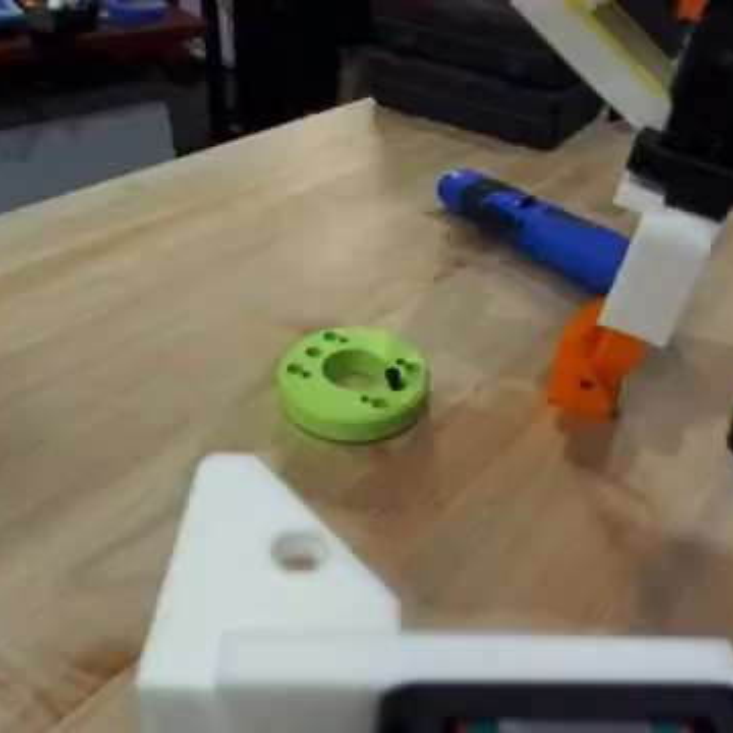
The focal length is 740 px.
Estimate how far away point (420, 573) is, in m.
0.349
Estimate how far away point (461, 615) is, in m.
0.332
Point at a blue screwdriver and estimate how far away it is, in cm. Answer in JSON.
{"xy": [542, 229], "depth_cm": 56.5}
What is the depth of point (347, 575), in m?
0.111
